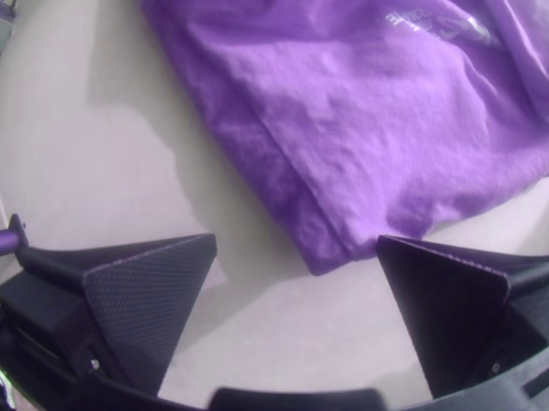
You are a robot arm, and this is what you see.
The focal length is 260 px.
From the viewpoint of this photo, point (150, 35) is 141 millimetres away.
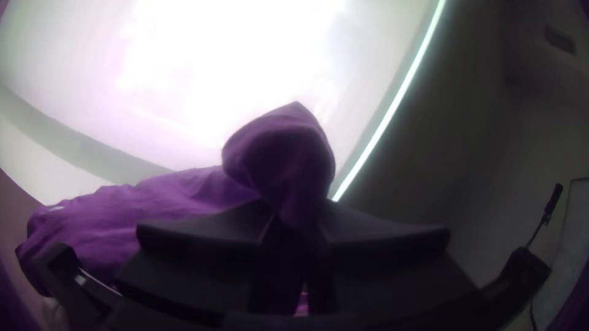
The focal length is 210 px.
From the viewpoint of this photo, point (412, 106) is 499 millimetres away.
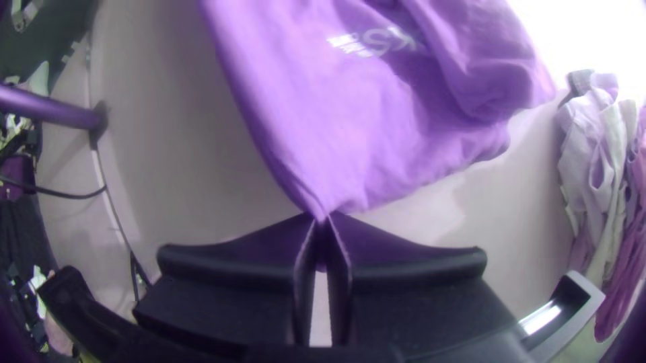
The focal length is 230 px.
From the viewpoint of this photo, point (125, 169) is 184 millimetres away.
